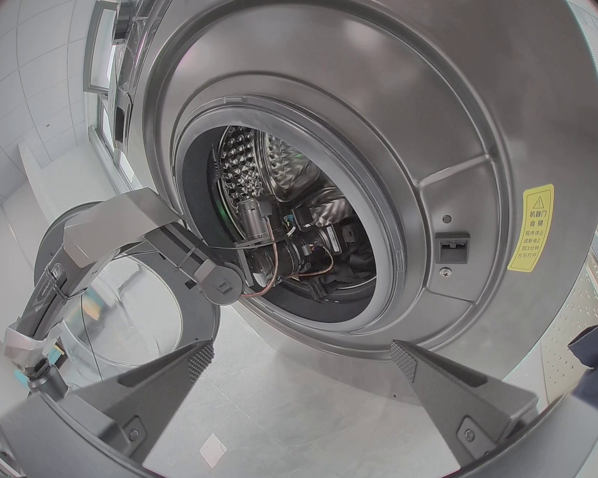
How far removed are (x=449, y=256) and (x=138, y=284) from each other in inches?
17.32

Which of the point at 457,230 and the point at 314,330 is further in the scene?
the point at 314,330

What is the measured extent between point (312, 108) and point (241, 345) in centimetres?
81.8

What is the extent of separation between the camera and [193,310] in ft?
1.149

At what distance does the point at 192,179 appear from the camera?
0.244 m

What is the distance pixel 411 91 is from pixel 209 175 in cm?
28.3

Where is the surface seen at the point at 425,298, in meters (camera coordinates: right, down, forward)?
(0.105, 0.049, 0.137)

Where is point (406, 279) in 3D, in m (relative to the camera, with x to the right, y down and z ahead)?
(0.085, 0.031, 0.136)

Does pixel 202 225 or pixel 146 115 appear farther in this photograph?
pixel 202 225

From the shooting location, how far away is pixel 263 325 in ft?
1.448

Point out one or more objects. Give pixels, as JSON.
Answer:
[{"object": "yellow warning sticker", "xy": [537, 226]}]

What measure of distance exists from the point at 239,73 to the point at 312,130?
7.0cm

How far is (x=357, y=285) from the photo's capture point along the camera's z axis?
0.284 meters

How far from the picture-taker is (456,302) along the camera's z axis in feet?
0.388

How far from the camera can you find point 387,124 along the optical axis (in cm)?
8.5

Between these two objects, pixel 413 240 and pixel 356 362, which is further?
pixel 356 362

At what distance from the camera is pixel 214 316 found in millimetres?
379

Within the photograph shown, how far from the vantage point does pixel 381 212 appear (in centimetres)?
11.4
